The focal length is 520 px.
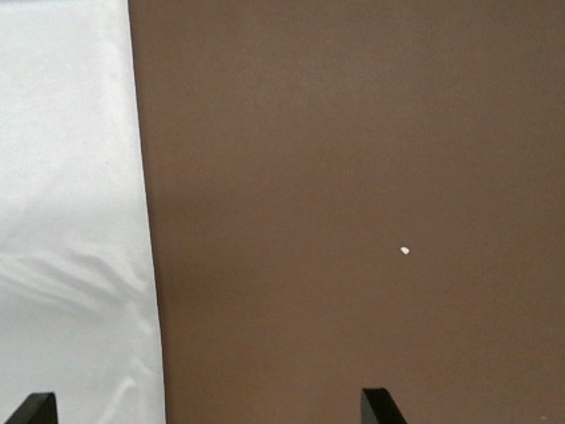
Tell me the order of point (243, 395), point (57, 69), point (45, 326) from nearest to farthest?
point (57, 69) < point (45, 326) < point (243, 395)

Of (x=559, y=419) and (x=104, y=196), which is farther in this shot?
(x=559, y=419)

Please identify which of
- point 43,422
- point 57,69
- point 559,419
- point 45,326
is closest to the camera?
point 43,422

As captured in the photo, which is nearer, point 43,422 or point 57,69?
point 43,422

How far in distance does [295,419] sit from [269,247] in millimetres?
222

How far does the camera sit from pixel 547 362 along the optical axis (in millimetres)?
665

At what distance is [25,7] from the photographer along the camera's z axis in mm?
536

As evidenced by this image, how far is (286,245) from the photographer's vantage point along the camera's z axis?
60.8 cm

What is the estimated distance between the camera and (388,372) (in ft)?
2.12

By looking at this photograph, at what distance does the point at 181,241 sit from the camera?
1.950ft

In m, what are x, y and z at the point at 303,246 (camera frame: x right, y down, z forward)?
(0.024, 0.041, 0.610)

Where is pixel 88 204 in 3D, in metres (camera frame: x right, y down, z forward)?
(-0.223, -0.009, 0.576)

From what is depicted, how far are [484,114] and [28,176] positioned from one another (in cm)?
52.7

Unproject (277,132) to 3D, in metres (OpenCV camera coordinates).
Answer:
(-0.007, -0.091, 0.586)

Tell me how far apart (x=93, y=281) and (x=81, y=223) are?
0.227 feet

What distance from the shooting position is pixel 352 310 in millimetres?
628

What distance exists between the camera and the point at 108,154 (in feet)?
1.87

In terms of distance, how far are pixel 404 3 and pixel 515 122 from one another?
0.617 feet

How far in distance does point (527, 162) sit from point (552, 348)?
0.24 m

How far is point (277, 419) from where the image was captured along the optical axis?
25.22 inches

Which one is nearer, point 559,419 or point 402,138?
point 402,138

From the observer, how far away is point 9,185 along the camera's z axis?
0.56 metres

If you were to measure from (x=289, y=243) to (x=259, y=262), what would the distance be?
0.134ft
